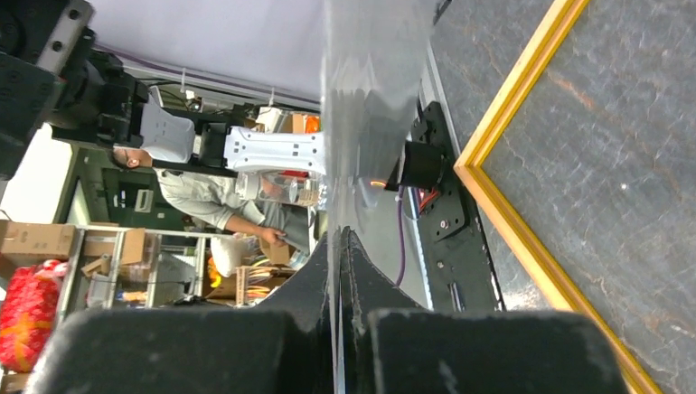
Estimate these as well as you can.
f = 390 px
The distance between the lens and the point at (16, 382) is 2.9m.
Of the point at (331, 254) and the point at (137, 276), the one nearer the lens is the point at (331, 254).
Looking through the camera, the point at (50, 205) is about 3.9m away.
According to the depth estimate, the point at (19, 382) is 2.9m from the camera.
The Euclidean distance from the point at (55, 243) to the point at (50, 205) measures 1.0m.
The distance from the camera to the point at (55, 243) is 3.1m.
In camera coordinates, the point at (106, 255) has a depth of 3.3m.
